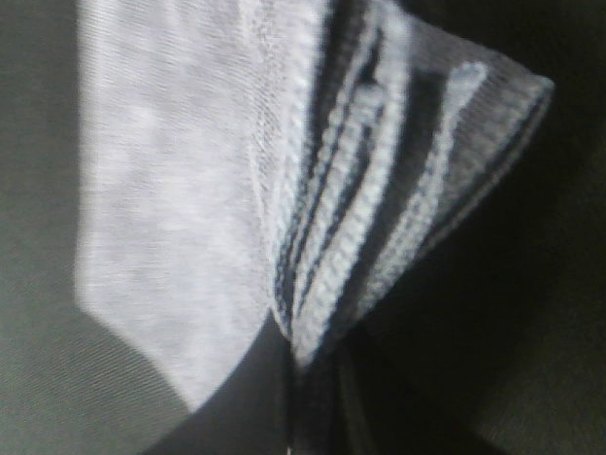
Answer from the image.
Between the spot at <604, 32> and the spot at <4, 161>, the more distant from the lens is the spot at <4, 161>.
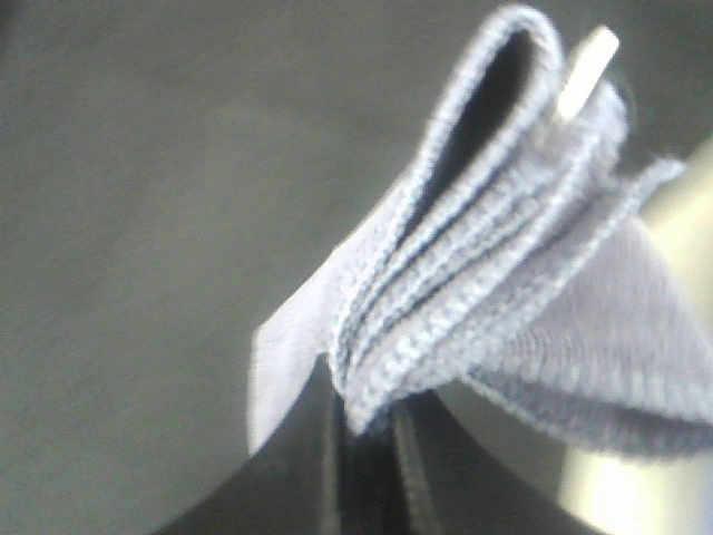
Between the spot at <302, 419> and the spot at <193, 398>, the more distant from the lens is the spot at <193, 398>.
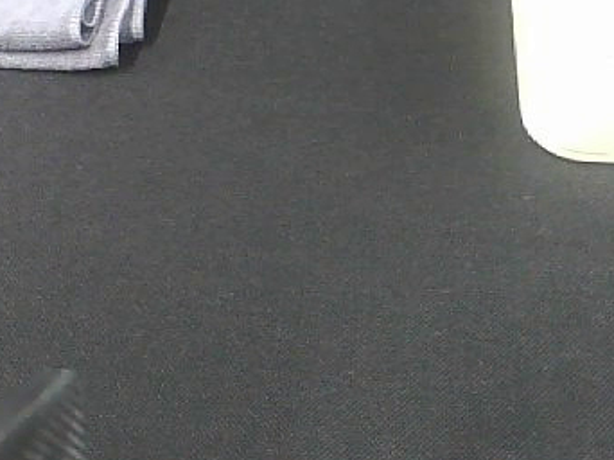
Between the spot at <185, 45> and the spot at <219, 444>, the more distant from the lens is the spot at <185, 45>.
